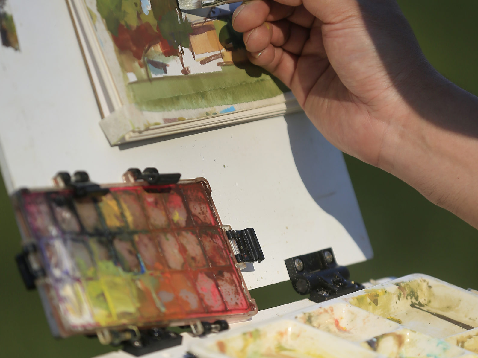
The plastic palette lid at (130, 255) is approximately 5.2 inches in width.
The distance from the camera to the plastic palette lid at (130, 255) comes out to 26.5 inches.
